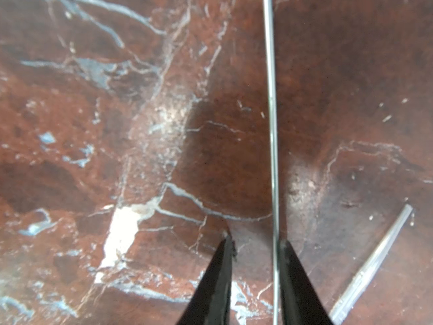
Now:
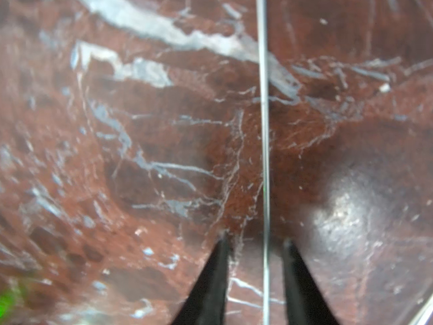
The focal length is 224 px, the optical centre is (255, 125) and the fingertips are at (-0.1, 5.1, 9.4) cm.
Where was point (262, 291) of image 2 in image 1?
[202, 201]
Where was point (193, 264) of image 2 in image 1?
[115, 161]
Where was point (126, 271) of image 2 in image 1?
[12, 167]
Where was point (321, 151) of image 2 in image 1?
[301, 10]
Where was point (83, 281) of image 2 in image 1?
out of view
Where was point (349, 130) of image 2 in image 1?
out of view
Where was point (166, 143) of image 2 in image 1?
out of view
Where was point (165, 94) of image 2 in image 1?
out of view
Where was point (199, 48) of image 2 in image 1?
out of view
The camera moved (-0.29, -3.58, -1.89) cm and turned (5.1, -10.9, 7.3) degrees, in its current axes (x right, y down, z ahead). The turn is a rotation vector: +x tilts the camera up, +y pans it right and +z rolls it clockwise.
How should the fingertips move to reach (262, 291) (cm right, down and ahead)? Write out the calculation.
Match in image 1: (202, 201)
Lens distortion: small, but non-square pixels can throw off triangulation
Depth by eye ~ 10.4 cm
Right of the camera ~ 0.3 cm
Down from the camera ~ 7.2 cm
From the fingertips = (right, down, depth) - fingertips = (0.3, 7.2, 10.4) - (-0.1, 5.1, 9.4) = (0.4, 2.1, 1.0) cm
Would closing now pinch that exact spot? no
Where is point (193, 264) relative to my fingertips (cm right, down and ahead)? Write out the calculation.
Match in image 1: (115, 161)
Lens distortion: small, but non-square pixels can throw off triangulation
Depth by eye ~ 10.3 cm
Right of the camera ~ -2.8 cm
Down from the camera ~ 6.0 cm
From the fingertips = (right, down, depth) - fingertips = (-2.8, 6.0, 10.3) - (-0.1, 5.1, 9.4) = (-2.7, 0.9, 0.9) cm
Would closing now pinch that exact spot? maybe
